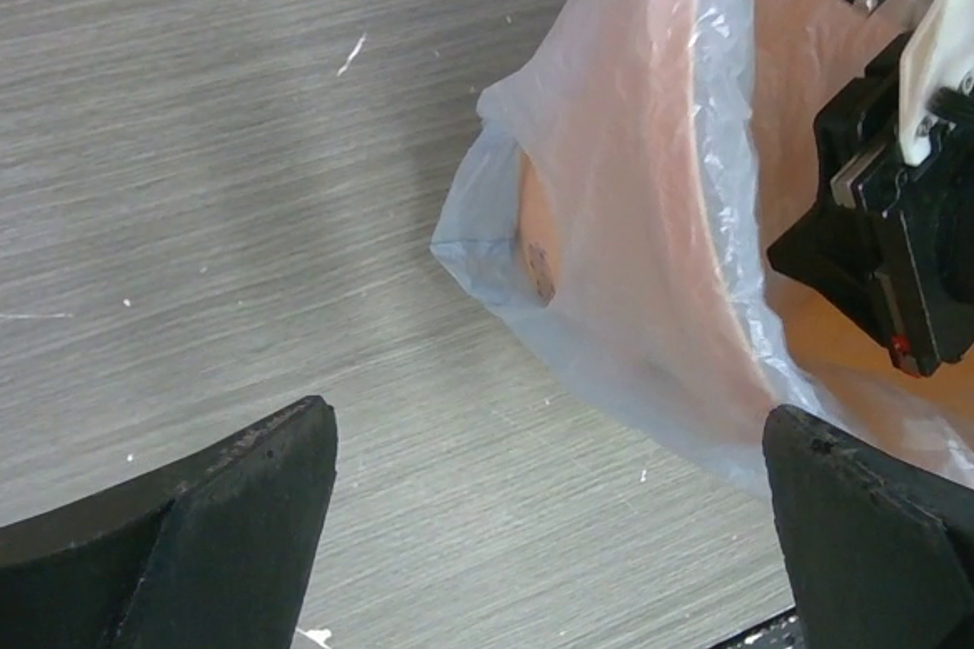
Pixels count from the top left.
The gripper must shift which way to line up with the bag at pixel (661, 54), left or right?
Options: left | right
right
Compute the depth of the bag at pixel (661, 54) in camera coordinates.
Options: 0.147 m | 0.074 m
0.147 m
